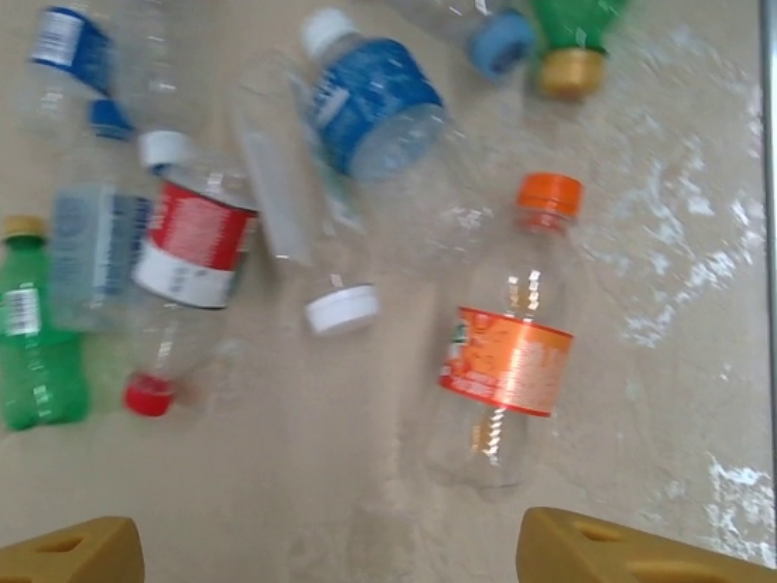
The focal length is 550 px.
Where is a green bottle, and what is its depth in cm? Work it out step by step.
Location: (34, 338)
Opposite edges: (17, 217), (47, 424)
Size in the image = sqrt((47 - 17)^2 + (424 - 217)^2) = 209 px
Actual size: about 15.7 cm
Depth = focal length * actual size / size in the image = 550 * 15.7 / 209 = 41.3 cm
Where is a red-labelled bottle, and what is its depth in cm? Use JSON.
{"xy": [192, 251], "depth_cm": 32.1}
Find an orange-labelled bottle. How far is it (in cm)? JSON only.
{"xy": [506, 357], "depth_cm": 25.3}
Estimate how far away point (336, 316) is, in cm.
29.5
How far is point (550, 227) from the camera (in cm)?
27.2
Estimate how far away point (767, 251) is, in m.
0.263
